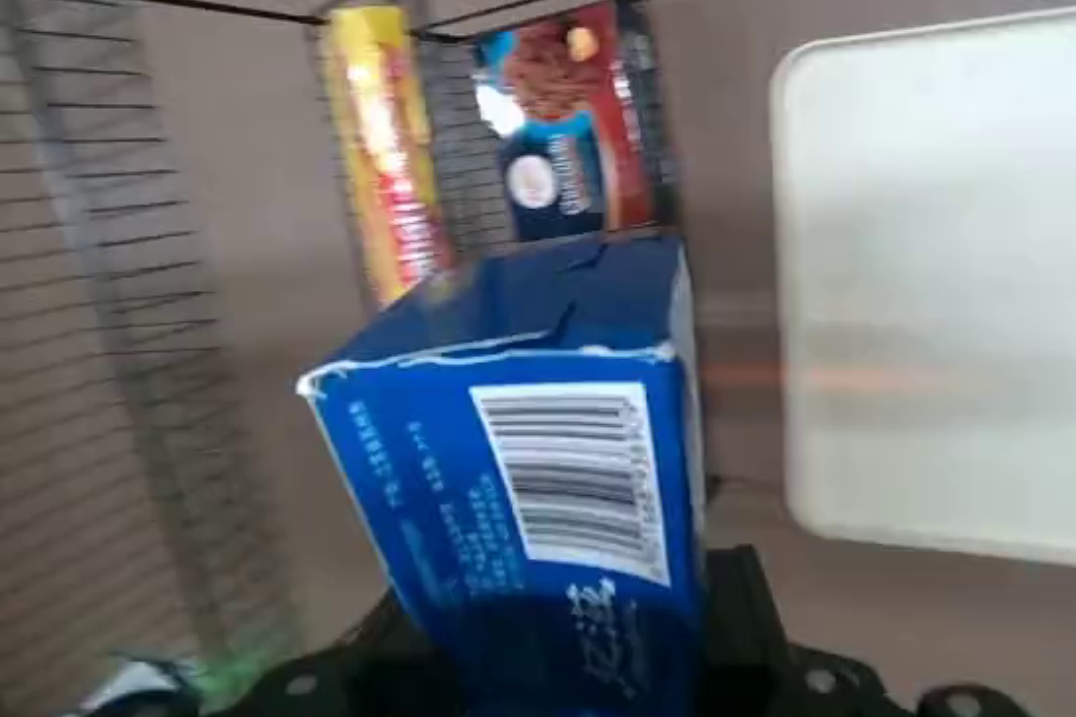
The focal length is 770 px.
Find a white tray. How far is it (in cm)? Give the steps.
Location: (992, 182)
Opposite edges: (954, 549), (1004, 17)
Apparent size = √((1004 − 954)² + (549 − 17)²) = 534 px
Physical size ≈ 38.0 cm
Distance from the camera = focal length × physical size ÷ apparent size = 770 × 38.0 ÷ 534 = 54.8 cm
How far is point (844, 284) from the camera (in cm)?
56.5
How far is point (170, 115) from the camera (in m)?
0.78
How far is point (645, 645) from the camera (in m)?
0.11
